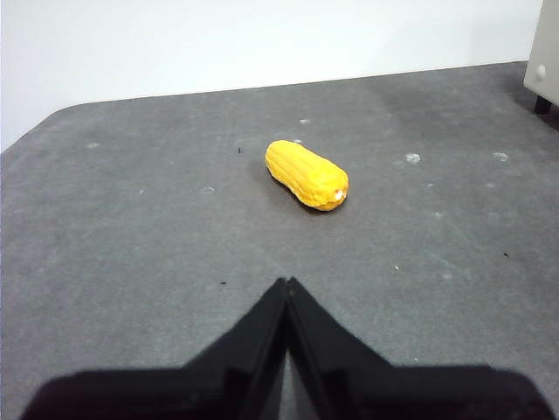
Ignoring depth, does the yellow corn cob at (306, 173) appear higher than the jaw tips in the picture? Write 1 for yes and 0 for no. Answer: 1
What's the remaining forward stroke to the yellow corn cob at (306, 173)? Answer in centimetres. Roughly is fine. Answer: 25 centimetres
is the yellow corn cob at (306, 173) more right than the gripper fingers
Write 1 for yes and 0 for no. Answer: 1
